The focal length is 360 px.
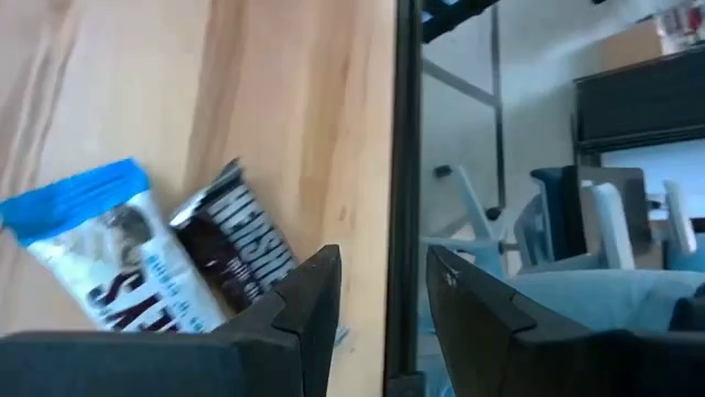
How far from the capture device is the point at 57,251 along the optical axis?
0.093m

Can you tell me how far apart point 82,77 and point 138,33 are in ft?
0.080

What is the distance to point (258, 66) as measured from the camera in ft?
0.484

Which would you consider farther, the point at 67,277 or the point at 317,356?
the point at 67,277

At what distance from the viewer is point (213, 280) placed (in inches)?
4.65

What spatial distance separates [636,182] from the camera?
1.162 meters

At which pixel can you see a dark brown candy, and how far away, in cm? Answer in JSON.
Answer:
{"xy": [237, 248], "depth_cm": 12.2}

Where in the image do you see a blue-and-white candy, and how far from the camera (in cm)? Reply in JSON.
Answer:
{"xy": [105, 248], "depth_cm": 9.8}

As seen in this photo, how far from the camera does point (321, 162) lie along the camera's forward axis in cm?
16.1

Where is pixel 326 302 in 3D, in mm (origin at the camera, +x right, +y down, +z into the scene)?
(-6, 22, 77)

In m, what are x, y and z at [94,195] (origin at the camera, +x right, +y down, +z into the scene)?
(-0.073, -0.002, 0.099)

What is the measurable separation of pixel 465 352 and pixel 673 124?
2.872 metres

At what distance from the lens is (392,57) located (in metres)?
0.198

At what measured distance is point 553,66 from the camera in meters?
2.530

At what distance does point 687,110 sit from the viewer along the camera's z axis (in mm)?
2115

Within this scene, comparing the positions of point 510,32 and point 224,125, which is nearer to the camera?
point 224,125

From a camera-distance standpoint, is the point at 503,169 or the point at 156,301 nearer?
the point at 156,301

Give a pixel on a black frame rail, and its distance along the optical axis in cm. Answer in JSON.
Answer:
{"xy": [407, 165], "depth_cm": 19.3}

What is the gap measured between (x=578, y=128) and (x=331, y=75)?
9.685ft

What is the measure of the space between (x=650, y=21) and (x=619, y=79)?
635 mm
